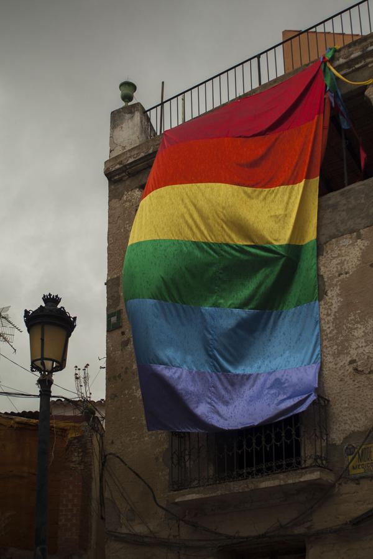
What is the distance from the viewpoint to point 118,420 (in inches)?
431

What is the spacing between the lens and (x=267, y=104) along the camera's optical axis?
11.2m

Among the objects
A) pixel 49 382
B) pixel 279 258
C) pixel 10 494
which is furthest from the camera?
pixel 10 494

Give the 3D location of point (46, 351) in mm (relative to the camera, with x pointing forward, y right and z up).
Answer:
(8406, -1386, -713)

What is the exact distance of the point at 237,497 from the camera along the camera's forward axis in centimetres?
930

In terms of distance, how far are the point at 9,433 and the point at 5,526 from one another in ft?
4.78

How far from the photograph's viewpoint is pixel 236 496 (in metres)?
9.27

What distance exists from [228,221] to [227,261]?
1.79ft

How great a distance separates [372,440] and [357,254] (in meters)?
2.21

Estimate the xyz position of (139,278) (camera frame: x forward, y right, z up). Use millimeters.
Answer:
(10273, -570, 11)

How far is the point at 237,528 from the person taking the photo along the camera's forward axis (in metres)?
9.35

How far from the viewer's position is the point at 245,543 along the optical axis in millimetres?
9234

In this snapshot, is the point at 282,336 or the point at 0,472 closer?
the point at 282,336

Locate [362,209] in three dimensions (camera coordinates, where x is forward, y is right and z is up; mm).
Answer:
(10000, 2075, 826)

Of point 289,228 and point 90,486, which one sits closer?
point 289,228

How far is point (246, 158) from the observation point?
10.9m

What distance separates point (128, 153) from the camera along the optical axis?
12.9 metres

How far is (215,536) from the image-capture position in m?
9.48

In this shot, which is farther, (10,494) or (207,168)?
(10,494)

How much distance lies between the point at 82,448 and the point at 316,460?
586cm

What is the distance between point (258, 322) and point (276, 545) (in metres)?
2.47

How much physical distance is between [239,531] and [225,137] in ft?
16.5

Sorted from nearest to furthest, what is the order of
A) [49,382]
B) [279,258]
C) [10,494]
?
[49,382] < [279,258] < [10,494]
